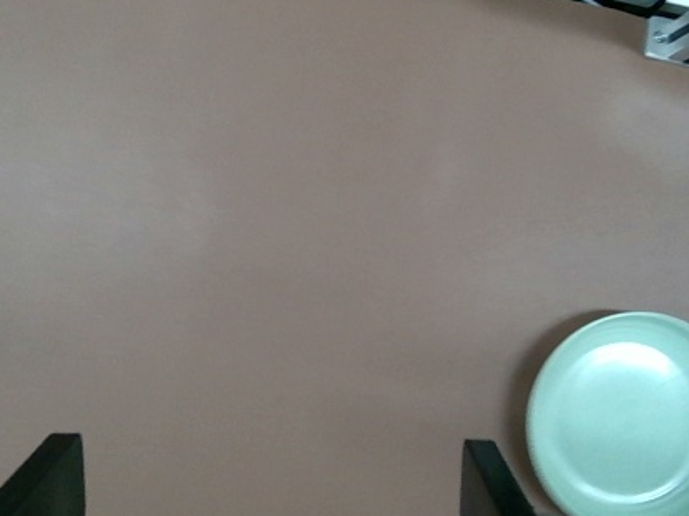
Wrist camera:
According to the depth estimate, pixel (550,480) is 58.4 cm from the camera.
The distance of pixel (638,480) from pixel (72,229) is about 55.9 cm.
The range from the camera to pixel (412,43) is 60.0 cm.
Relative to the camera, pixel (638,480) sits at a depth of 60.2 cm.
